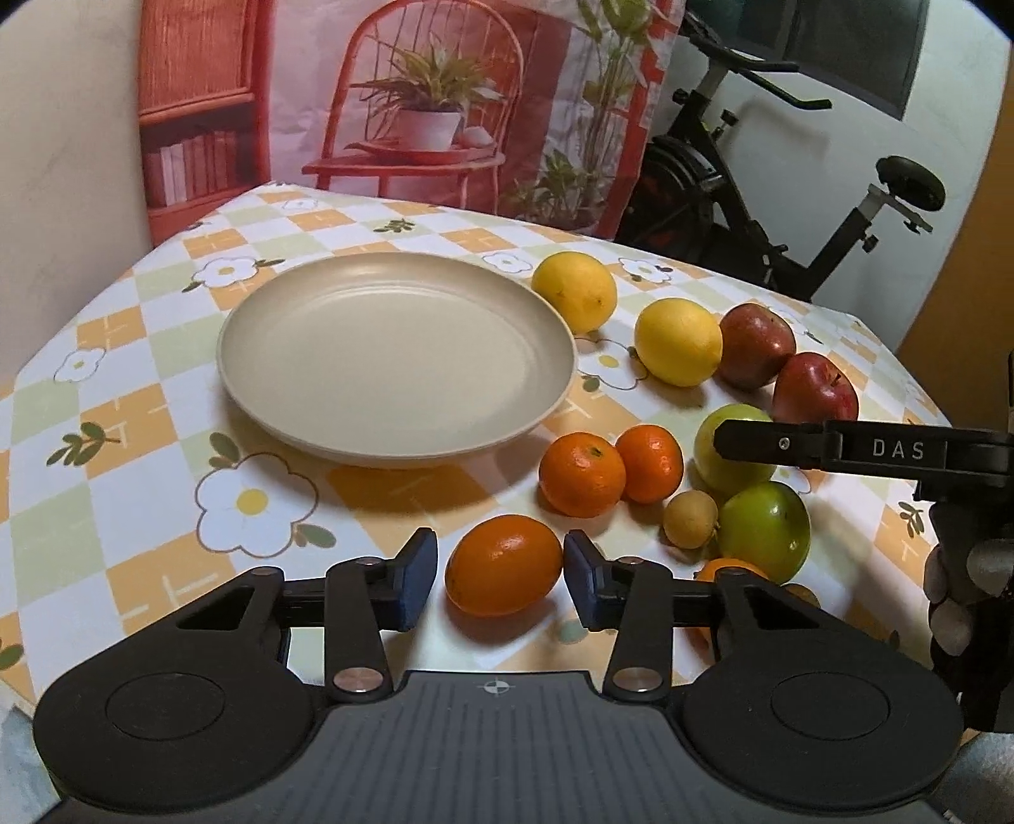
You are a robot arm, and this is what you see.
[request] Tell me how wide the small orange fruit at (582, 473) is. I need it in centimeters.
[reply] 4 cm.
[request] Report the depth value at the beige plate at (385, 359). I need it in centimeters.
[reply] 26 cm.
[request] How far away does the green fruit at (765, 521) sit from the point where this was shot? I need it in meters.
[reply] 0.17 m.
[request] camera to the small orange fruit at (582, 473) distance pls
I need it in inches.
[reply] 8 in.
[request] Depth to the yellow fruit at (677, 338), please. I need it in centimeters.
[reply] 27 cm.
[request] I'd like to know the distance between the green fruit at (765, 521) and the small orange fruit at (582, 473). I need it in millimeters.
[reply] 83 mm.
